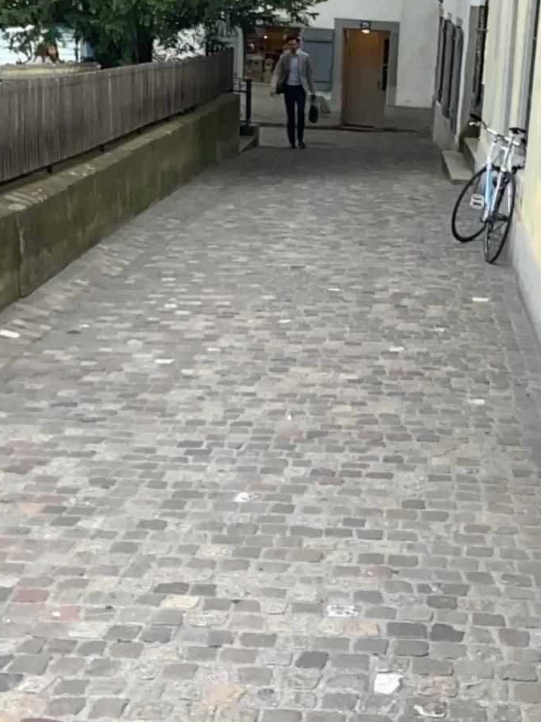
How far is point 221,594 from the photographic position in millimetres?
3648

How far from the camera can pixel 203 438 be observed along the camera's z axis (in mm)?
4989

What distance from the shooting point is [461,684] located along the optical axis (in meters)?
3.11

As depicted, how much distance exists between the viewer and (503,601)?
3.58 m

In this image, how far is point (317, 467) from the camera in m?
4.67

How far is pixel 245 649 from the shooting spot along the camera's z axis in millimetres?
3316
